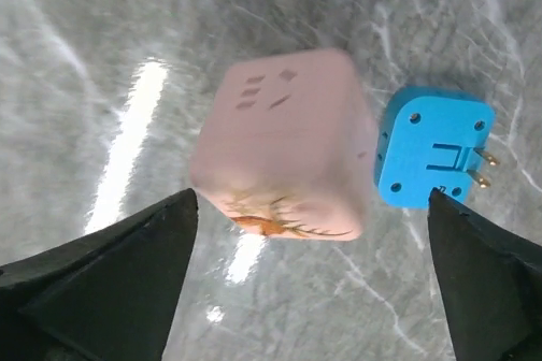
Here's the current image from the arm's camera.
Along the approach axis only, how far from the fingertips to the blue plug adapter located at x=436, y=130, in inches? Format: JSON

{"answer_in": 2.5}

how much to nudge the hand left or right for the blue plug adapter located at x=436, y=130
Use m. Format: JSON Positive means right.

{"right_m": 0.061}

